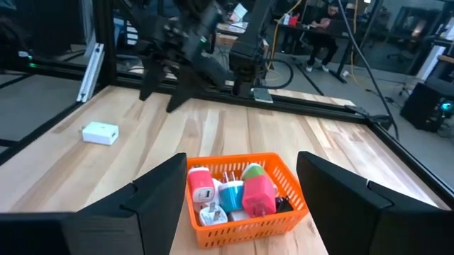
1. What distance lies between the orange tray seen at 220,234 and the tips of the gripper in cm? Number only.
17.8
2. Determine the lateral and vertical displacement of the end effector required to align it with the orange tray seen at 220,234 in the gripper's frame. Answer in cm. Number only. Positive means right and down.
-1.7, 14.7
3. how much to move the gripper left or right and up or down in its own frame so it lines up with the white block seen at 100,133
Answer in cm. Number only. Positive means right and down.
-22.6, 9.6
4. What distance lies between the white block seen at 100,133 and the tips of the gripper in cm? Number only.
36.3
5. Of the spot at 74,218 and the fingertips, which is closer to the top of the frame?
the fingertips
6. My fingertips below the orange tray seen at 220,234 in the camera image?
no
